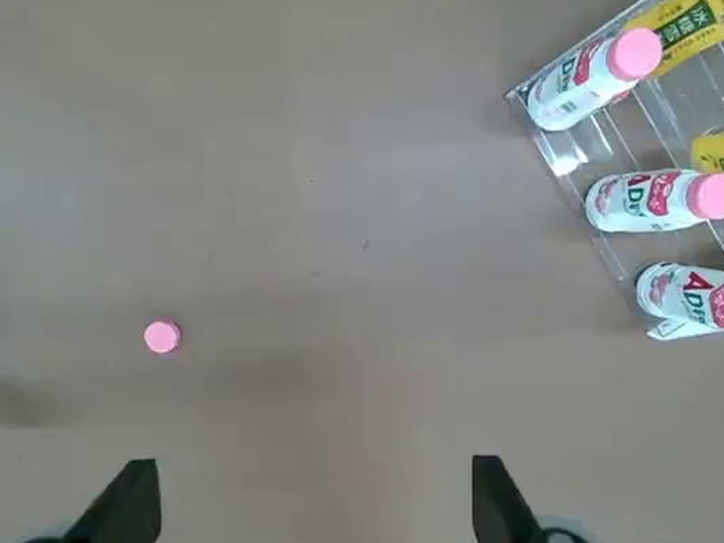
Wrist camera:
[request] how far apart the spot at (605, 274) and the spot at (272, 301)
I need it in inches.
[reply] I get 16.0 inches.
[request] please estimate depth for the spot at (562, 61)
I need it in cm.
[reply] Somewhere near 54.0 centimetres.
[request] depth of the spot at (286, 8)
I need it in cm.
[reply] Roughly 62.3 centimetres from the viewpoint.
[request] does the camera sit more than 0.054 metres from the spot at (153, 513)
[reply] yes
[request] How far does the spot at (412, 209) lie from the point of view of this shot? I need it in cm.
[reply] That's 64.5 centimetres.
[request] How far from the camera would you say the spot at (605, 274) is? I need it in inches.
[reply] 25.7 inches from the camera.
